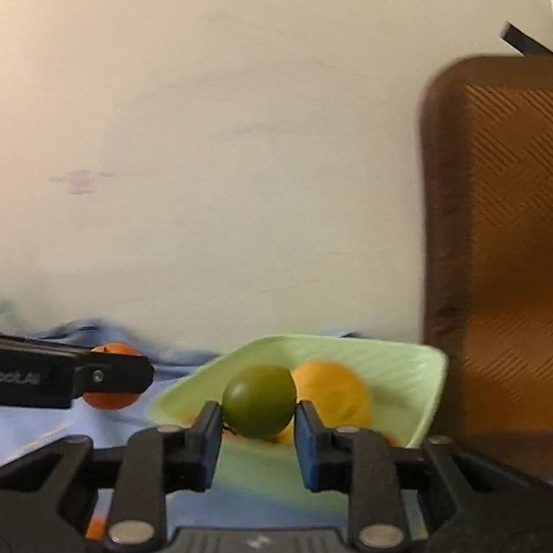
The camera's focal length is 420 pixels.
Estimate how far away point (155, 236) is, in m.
0.398
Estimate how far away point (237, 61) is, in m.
0.310
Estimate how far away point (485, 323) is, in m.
0.301
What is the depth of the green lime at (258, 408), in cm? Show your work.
True size ~ 2.5 cm
Edges: (258, 365), (258, 439)
Size in the image = 439 - 365 = 74 px
Distance from the camera = focal length * true size / size in the image = 420 * 2.5 / 74 = 14.2 cm
